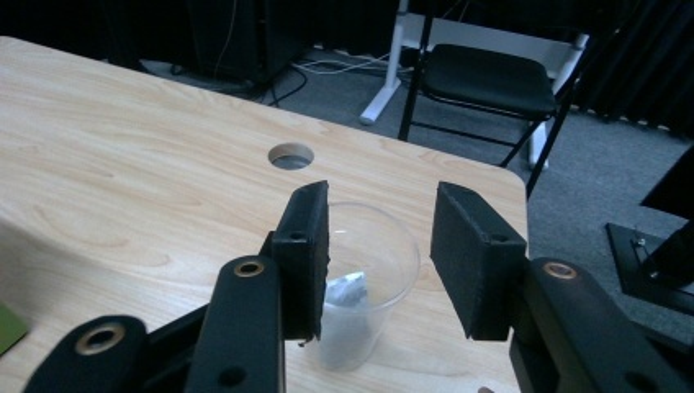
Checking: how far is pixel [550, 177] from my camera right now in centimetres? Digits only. 146.9
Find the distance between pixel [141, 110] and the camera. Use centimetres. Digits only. 43.5
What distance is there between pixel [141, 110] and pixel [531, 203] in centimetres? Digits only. 131.2
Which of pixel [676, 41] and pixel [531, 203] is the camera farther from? pixel [676, 41]
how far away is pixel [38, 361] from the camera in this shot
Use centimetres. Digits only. 21.5
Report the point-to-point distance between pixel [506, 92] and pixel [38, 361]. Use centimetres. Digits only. 102.7
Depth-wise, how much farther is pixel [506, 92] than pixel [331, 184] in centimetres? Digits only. 58.4
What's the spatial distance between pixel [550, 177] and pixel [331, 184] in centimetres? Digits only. 140.5
